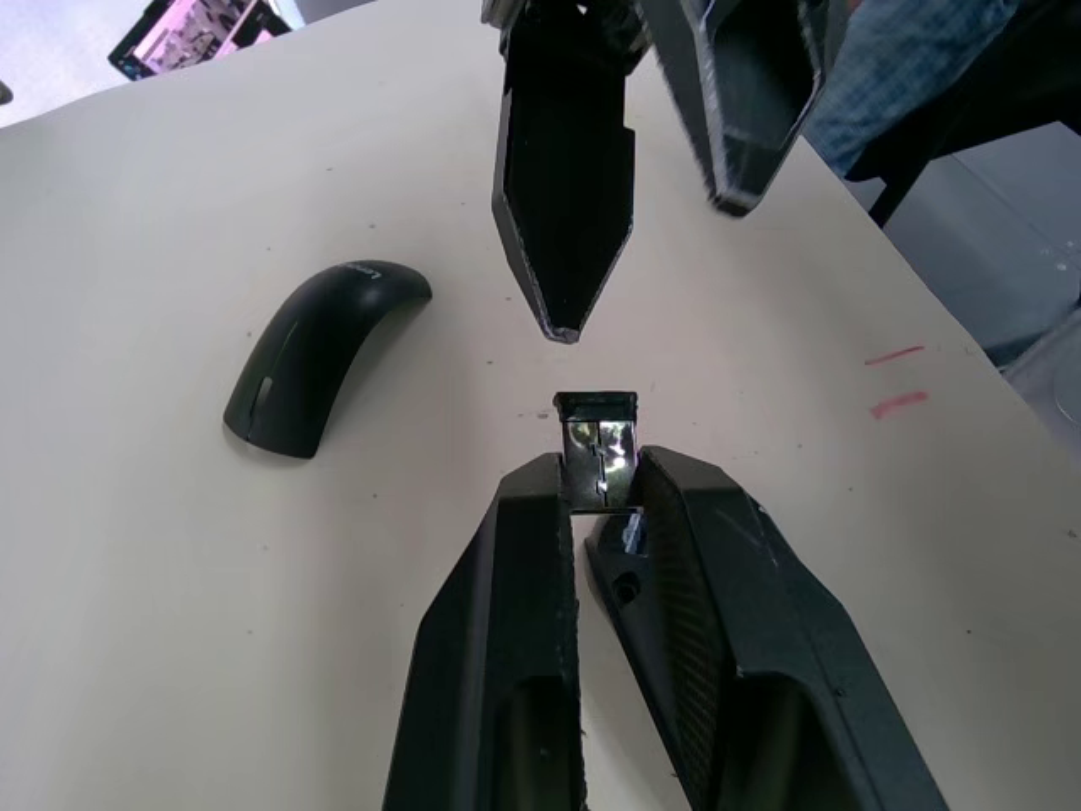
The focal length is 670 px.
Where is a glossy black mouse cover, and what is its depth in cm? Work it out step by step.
Pixel: (306, 350)
Endpoints: (251, 443), (385, 262)
Size in pixels = sqrt((385 - 251)**2 + (443 - 262)**2) = 225 px
True size ~ 10.1 cm
Distance = focal length * true size / size in pixels = 670 * 10.1 / 225 = 30.1 cm
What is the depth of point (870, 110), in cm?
77.1
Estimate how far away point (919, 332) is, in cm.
25.1
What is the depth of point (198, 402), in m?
0.318
